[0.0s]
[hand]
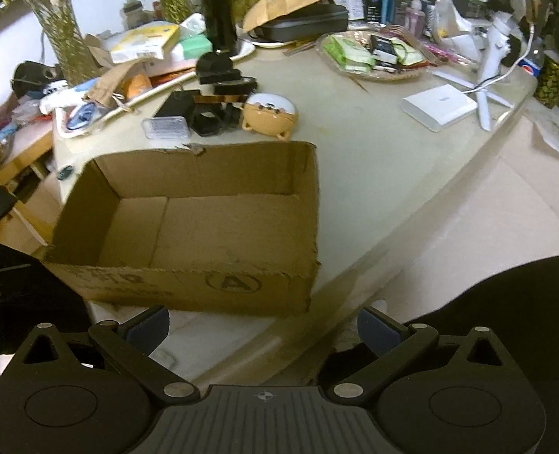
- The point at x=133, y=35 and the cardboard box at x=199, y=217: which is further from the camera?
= point at x=133, y=35
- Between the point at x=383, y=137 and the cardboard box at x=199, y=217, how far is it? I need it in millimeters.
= 270
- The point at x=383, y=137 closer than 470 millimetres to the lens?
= Yes.
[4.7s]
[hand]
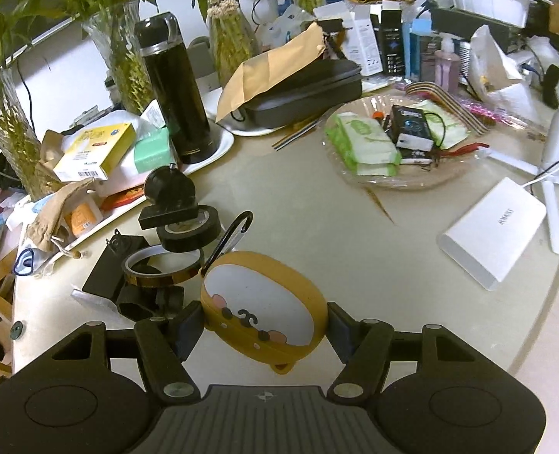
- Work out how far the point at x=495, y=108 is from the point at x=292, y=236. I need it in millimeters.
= 434
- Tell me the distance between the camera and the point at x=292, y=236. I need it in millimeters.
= 307
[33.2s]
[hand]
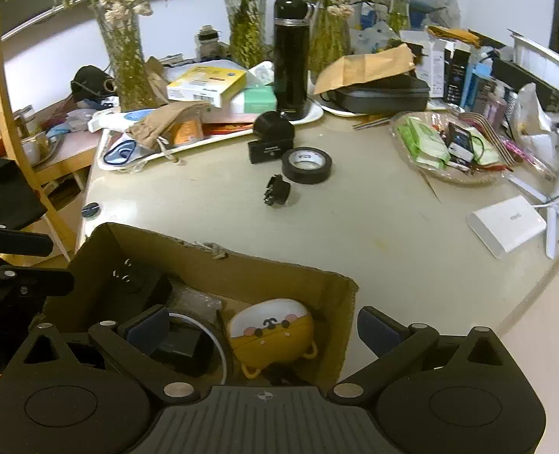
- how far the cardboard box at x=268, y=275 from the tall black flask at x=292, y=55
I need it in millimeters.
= 401
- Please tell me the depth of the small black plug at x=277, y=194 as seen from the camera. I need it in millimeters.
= 347
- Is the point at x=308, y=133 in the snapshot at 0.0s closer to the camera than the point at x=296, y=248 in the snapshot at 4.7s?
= No.
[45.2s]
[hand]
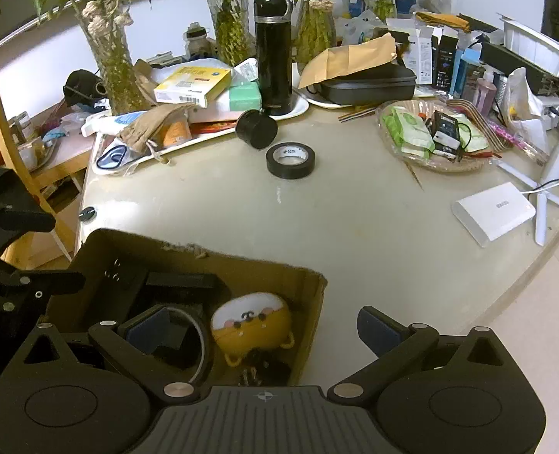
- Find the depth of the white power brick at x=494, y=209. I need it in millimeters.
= 329
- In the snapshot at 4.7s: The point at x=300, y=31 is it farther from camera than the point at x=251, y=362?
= Yes.
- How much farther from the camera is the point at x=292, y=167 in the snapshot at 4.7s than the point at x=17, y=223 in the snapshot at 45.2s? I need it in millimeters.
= 221
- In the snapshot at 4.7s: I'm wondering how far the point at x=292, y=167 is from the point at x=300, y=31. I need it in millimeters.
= 374
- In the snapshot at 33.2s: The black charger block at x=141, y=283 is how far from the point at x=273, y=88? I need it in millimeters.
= 428
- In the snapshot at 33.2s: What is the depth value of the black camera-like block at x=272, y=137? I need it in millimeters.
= 423
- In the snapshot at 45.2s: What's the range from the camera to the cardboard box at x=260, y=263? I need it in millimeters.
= 228
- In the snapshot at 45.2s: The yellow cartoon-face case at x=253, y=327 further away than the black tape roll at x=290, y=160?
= No.
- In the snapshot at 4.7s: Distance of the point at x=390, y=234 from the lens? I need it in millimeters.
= 285
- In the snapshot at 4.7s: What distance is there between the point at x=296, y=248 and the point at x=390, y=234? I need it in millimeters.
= 100
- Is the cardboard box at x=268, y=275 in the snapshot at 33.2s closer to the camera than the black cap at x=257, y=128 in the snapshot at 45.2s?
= Yes.
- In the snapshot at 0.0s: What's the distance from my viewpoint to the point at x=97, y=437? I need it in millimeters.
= 34
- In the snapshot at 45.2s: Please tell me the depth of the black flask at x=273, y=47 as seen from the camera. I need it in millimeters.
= 435
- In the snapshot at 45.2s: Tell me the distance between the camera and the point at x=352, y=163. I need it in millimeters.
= 432
